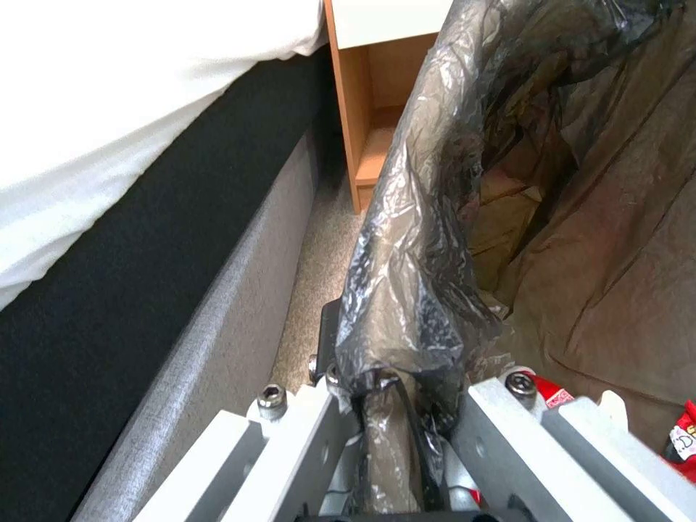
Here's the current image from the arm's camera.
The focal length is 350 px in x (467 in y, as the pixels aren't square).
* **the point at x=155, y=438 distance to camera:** 276 millimetres
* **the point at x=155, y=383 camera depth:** 296 millimetres
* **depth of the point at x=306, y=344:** 554 millimetres
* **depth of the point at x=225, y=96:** 384 millimetres
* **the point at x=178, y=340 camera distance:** 323 millimetres
